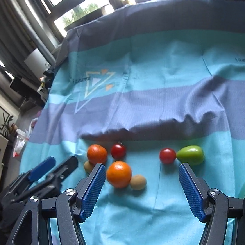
Input: i need the depth for the green fruit at (190, 155)
Output: 178 millimetres
Input: quick check: the point at (179, 234) or the point at (153, 26) closer to cam?
Output: the point at (179, 234)
Input: What is the distance between the camera and the point at (209, 139)?
Output: 183 millimetres
